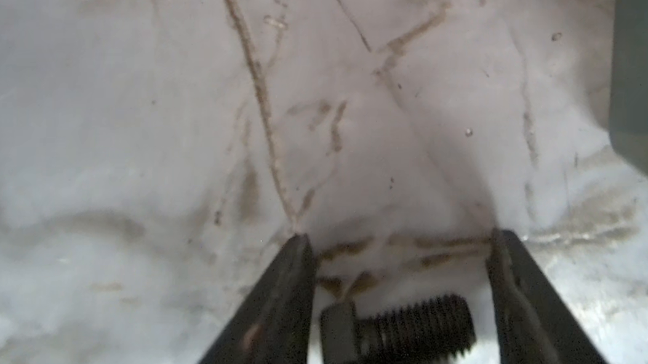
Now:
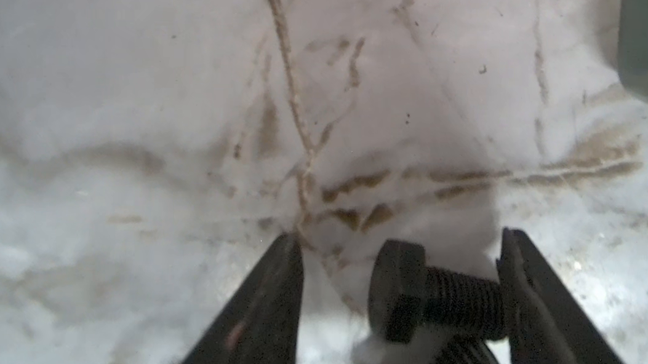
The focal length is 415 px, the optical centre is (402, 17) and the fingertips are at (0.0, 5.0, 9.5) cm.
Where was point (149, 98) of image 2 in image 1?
[130, 164]
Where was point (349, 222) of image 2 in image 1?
[332, 291]
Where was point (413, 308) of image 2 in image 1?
out of view
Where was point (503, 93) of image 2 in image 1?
[490, 156]
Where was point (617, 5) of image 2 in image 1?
[608, 64]
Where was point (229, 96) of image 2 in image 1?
[210, 161]
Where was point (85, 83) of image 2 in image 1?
[66, 150]
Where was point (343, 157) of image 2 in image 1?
[325, 223]
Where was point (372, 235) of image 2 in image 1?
[356, 304]
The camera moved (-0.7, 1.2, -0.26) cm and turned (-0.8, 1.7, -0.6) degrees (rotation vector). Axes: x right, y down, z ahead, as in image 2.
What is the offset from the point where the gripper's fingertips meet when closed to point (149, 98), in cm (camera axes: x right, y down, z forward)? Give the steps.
Same point in image 1: (130, 164)
Lens distortion: small
Without the rotation = (130, 164) rotated by (0.8, -1.7, 0.6) degrees = (112, 157)
Shift in y = 157 - 98 = 59 px
Pixels from centre = 157 - 17 = 140 px
Depth = (focal length · move down - pixels from centre · move ahead) / shift = (415 · 1.2 - 140 · (-0.26)) / 59 = (498 - (-36.4)) / 59 = 534.4 / 59 = 9.1 cm
Right of the camera ≈ -5.5 cm
Down from the camera ≈ 1.6 cm
From the fingertips = (right, down, depth) - fingertips = (-5.5, 1.6, 9.1) - (0.0, 5.0, 9.5) = (-5.5, -3.4, -0.4) cm
Between the fingers? no
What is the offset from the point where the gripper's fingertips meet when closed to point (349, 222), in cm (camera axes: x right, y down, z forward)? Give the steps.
Same point in image 1: (332, 291)
Lens distortion: small
Without the rotation = (332, 291) rotated by (0.8, -1.7, 0.6) degrees = (317, 283)
Shift in y = 283 - 222 = 61 px
Pixels from centre = 283 - 17 = 266 px
Depth = (focal length · move down - pixels from centre · move ahead) / shift = (415 · 1.2 - 266 · (-0.26)) / 61 = (498 - (-69.16)) / 61 = 567.16 / 61 = 9.3 cm
Right of the camera ≈ -1.2 cm
Down from the camera ≈ 4.3 cm
From the fingertips = (right, down, depth) - fingertips = (-1.2, 4.3, 9.3) - (0.0, 5.0, 9.5) = (-1.2, -0.7, -0.2) cm
Between the fingers? yes
